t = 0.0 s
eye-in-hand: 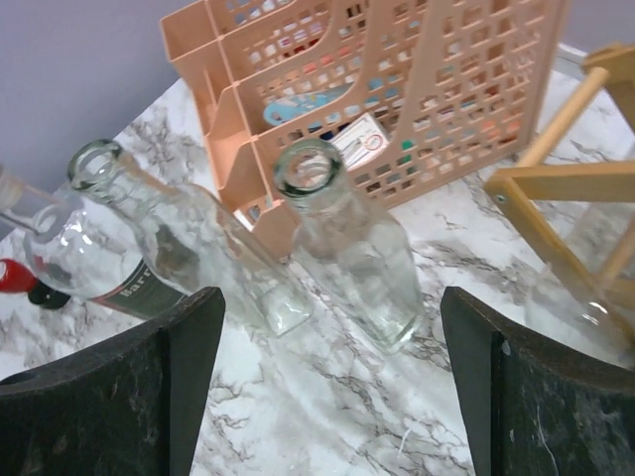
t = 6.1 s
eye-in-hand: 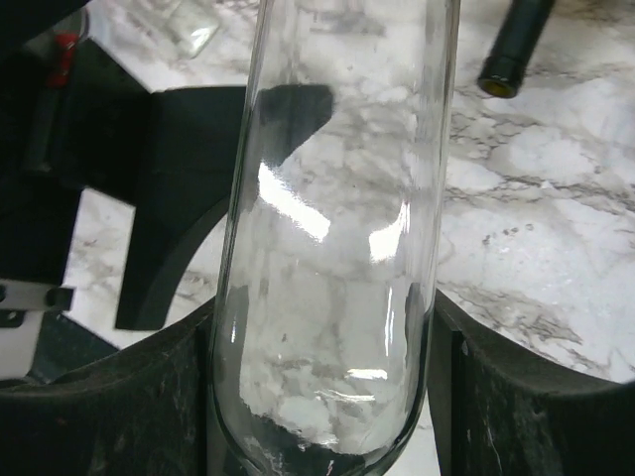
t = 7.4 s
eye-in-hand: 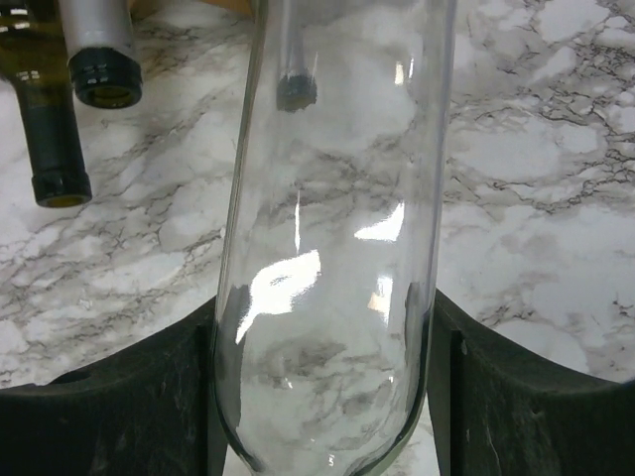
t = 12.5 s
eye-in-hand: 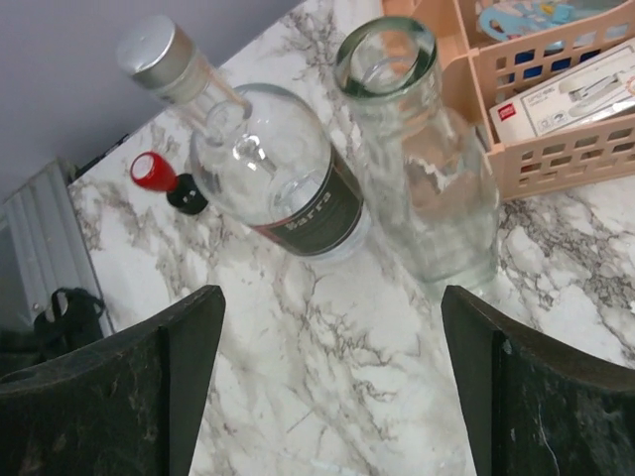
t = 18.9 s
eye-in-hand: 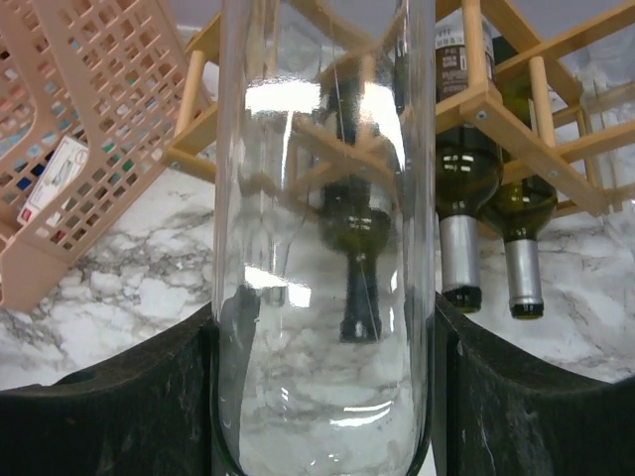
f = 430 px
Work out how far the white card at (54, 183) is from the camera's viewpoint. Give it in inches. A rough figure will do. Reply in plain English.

Seen from the camera, the white card at (54, 183) lies at a depth of 19in.

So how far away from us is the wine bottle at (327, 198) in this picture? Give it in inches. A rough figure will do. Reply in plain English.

The camera is separated from the wine bottle at (327, 198) by 4in.

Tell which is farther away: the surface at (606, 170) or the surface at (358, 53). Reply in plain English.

As for the surface at (606, 170) and the surface at (358, 53), the farther away is the surface at (606, 170).

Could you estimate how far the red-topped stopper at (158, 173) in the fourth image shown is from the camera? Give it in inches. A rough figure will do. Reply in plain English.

By my estimate, the red-topped stopper at (158, 173) in the fourth image shown is 16in from the camera.

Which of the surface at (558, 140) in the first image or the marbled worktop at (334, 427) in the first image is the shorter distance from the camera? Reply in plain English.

Between the marbled worktop at (334, 427) in the first image and the surface at (558, 140) in the first image, the nearer to the camera turns out to be the surface at (558, 140) in the first image.

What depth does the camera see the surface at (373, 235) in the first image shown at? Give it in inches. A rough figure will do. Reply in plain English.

The surface at (373, 235) in the first image shown sits 9in from the camera.

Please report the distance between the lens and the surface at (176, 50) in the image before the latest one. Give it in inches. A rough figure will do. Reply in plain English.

The camera's distance to the surface at (176, 50) in the image before the latest one comes out to 8in.

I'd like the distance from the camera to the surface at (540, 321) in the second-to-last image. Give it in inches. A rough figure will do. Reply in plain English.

From the lens, the surface at (540, 321) in the second-to-last image is about 12in away.

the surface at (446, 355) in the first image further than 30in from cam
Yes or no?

No.

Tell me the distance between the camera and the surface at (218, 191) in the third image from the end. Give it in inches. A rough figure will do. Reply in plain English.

The scene depth at the surface at (218, 191) in the third image from the end is 14in.

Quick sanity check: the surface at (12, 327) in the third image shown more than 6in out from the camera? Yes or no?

Yes.

